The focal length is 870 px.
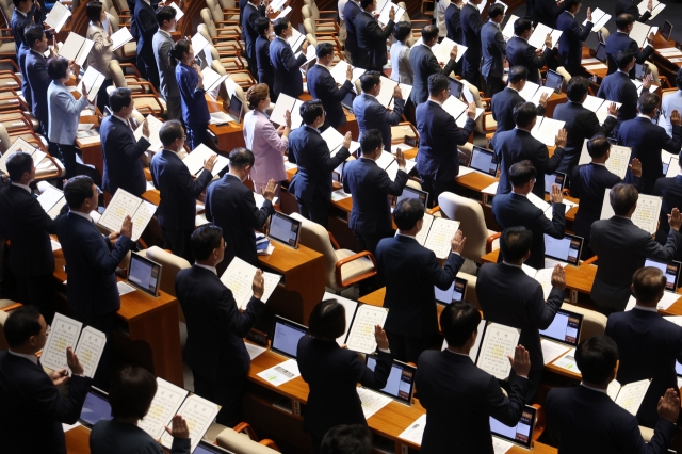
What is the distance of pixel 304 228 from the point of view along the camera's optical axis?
6.54 metres

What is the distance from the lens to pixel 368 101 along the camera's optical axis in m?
8.20

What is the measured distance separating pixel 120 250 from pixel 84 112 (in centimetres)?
479

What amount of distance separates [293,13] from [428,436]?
35.9 feet

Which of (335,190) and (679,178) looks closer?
(679,178)

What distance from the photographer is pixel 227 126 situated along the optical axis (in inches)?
364

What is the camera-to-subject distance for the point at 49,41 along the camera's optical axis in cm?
1203

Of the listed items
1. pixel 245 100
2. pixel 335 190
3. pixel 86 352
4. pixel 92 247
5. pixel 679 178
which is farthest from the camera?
pixel 245 100

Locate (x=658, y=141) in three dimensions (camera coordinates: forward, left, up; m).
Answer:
(7.46, -2.73, 0.74)

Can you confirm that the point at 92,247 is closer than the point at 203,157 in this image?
Yes

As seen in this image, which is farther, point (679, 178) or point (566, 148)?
point (566, 148)

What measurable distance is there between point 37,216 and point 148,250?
30.2 inches

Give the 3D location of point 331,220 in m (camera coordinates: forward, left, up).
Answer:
(7.80, 0.08, 0.06)

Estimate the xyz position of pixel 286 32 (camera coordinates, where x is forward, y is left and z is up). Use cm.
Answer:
(1000, 63, 225)

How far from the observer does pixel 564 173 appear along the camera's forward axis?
7.71 meters

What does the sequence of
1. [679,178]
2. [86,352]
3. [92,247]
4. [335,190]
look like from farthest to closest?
1. [335,190]
2. [679,178]
3. [92,247]
4. [86,352]

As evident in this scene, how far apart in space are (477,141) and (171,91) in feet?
12.2

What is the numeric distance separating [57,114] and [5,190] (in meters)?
2.74

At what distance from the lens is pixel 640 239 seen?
541 centimetres

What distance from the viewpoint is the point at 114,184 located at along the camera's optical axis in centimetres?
754

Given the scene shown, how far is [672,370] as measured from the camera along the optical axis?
4586 millimetres

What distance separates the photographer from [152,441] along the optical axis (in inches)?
143

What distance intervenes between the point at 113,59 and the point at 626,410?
8.92 meters
